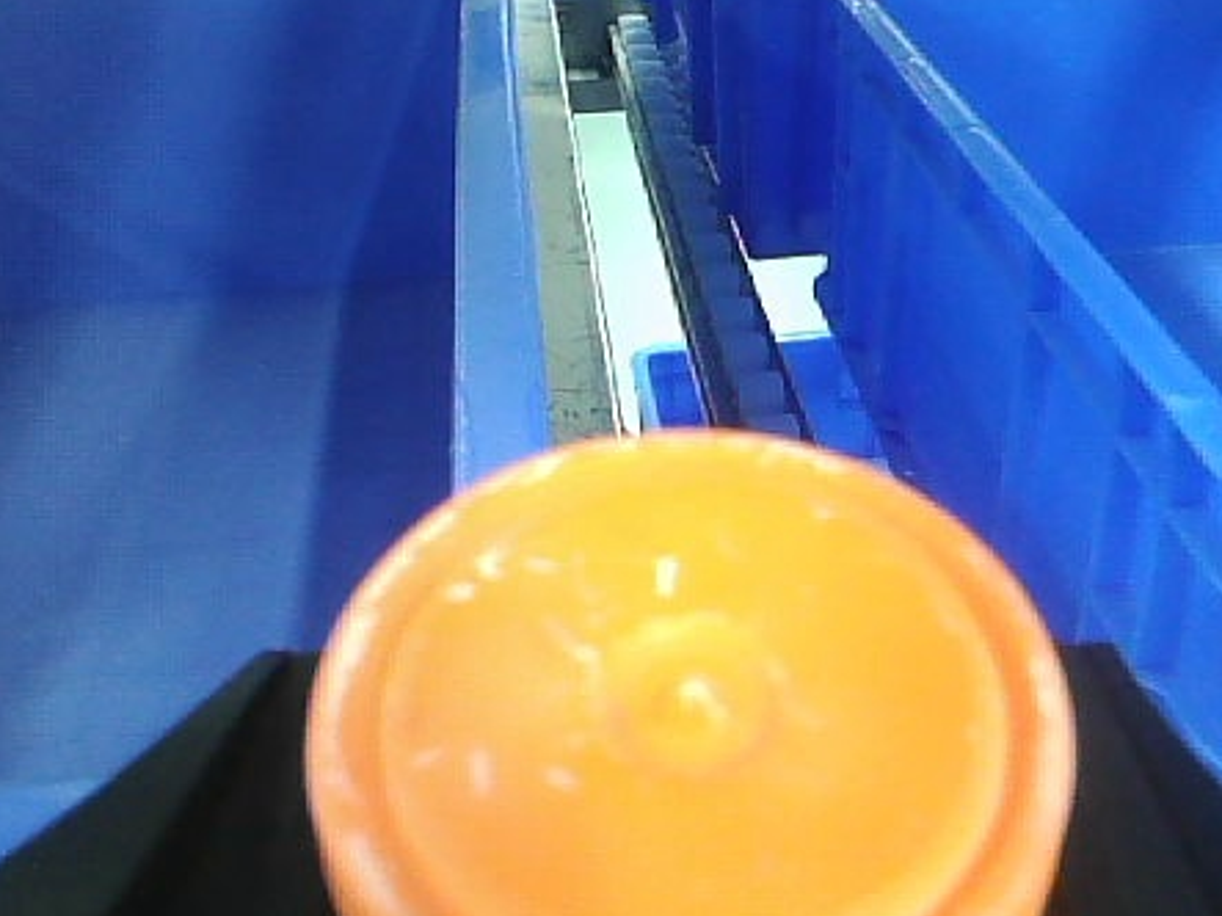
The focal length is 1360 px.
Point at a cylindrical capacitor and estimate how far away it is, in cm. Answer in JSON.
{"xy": [688, 715], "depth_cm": 8.6}
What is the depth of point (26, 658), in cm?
45.2
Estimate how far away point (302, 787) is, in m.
0.099
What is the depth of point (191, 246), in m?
0.625
